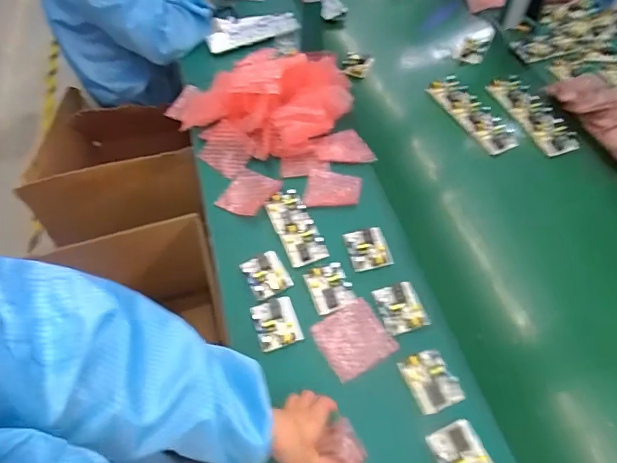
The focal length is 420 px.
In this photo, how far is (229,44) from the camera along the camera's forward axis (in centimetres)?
110.6

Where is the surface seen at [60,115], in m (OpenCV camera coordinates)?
(-0.783, -0.366, 1.311)

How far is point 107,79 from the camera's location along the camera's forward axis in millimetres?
1246

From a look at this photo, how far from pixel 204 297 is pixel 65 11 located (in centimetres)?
85.0

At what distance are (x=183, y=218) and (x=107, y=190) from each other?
1.149ft

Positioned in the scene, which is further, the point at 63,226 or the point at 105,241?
the point at 63,226

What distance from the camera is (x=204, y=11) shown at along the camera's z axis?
1.128 m

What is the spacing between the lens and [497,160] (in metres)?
0.922

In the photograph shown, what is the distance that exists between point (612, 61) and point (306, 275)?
3.239 ft

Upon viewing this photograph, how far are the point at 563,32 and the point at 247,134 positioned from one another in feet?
2.974

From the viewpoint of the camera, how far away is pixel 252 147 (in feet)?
2.942

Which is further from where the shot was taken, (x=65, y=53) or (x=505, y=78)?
(x=65, y=53)

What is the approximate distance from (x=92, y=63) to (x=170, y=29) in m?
0.287

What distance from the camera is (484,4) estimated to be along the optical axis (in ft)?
3.934

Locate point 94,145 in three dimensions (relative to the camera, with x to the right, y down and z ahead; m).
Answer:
(-0.814, -0.326, 1.581)

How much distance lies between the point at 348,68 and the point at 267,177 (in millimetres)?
404

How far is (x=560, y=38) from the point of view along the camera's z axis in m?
1.123

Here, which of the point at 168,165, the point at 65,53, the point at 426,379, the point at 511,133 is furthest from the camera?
the point at 65,53

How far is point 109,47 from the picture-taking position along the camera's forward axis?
1.157m

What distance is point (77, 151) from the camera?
4.787 ft

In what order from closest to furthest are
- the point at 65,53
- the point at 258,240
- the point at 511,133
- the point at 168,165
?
the point at 258,240, the point at 511,133, the point at 168,165, the point at 65,53

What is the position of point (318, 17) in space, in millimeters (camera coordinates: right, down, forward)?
(22, -501, 990)

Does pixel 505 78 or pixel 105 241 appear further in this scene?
pixel 505 78
